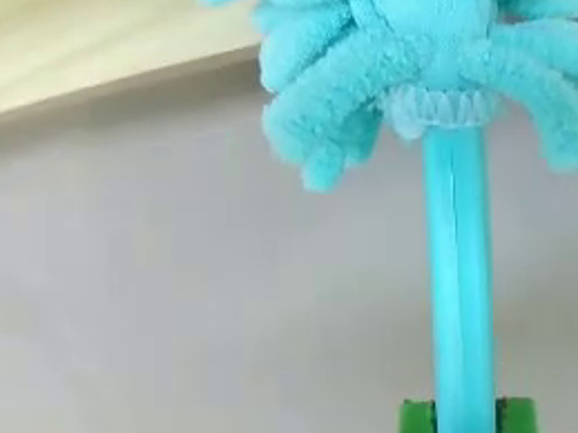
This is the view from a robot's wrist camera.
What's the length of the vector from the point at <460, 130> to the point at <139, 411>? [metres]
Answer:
Somewhere around 0.313 metres.
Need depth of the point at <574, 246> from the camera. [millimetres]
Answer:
Somewhere near 319 millimetres.
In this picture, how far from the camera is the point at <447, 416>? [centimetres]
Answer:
I'd say 11.9 centimetres.
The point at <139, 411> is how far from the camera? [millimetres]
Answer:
It's about 393 millimetres away.
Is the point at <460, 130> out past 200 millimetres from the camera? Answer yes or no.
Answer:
no
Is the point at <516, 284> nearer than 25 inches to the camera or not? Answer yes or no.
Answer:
yes
